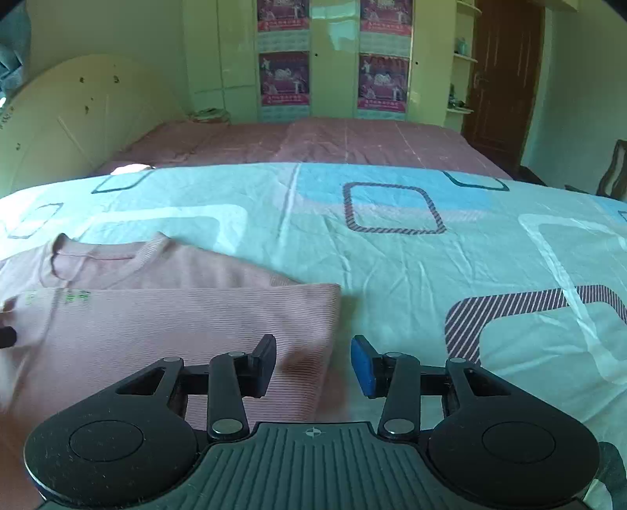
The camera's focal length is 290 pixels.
> I want to know how far the spot at (432, 305) is from the camera. In meters, please. Roughly is fine. Format: JSON
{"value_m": 0.2}
> I want to know how far the spot at (515, 94) is from the camera. In meters, please. Roughly is fine. Format: JSON
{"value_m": 2.0}
> I want to know how far the spot at (194, 321) is from the camera. In meters, please. Roughly is fine. Format: JSON
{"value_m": 0.2}
> I want to know how far the spot at (502, 111) is from the camera. In meters, please. Roughly is fine. Format: JSON
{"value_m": 2.1}
> I want to know how far the spot at (157, 57) is from the camera. In meters, please. Roughly is fine. Format: JSON
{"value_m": 1.3}
